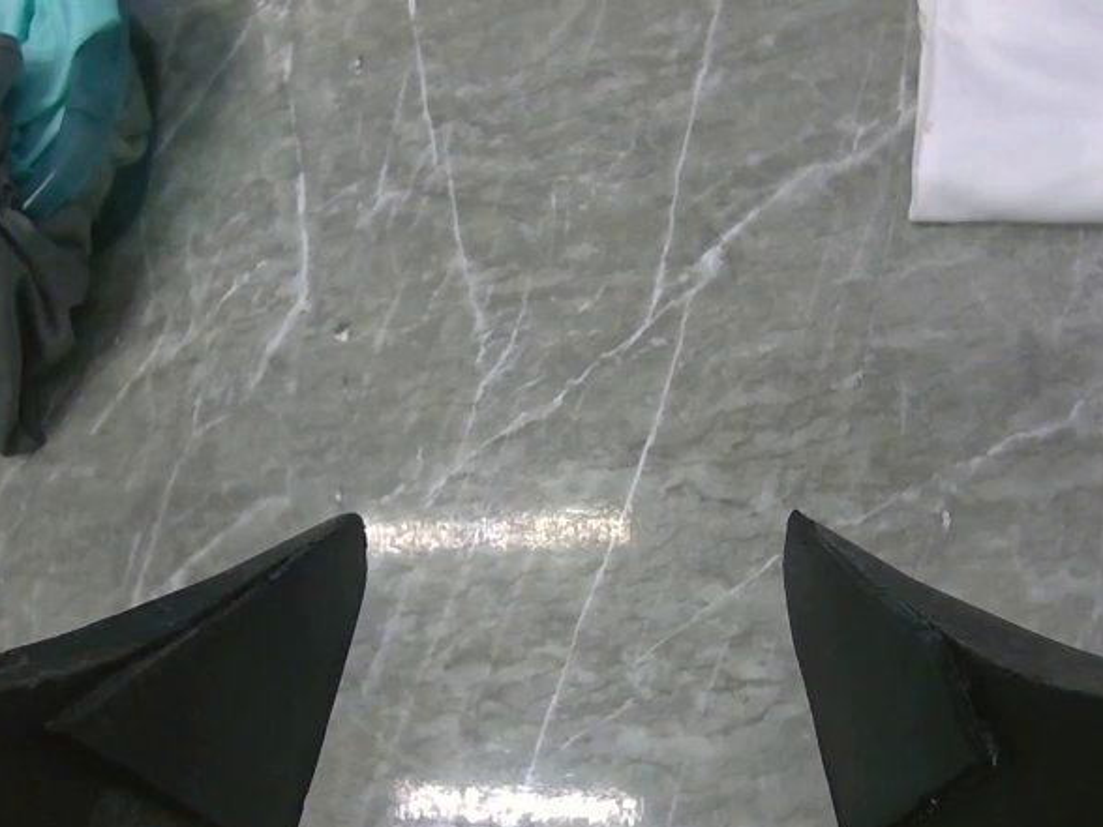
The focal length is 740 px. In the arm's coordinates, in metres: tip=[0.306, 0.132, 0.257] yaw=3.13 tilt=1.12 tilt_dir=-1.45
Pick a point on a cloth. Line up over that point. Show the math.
Cloth: at (1051, 98)
Spot straight below the gripper: (712, 586)
Gap right in the picture: about 0.179 m
Gap up in the picture: about 0.237 m
Picture right, in the arm's axes = (cos(yaw), sin(yaw)) = (cos(3.13), sin(3.13)) = (-1.000, 0.012)
Picture up, in the arm's axes = (-sin(yaw), cos(yaw)) = (-0.012, -1.000)
Move = gap right * picture right + gap up * picture up = 0.179 * (-1.000, 0.012) + 0.237 * (-0.012, -1.000) = (-0.182, -0.235) m
Goal = tip + move = (0.306, 0.132) + (-0.182, -0.235) = (0.124, -0.103) m
Length of the move = sqrt((-0.182)^2 + (-0.235)^2) = 0.297 m
Lined up already (within 0.02 m)? 0.297 >= 0.02, so no
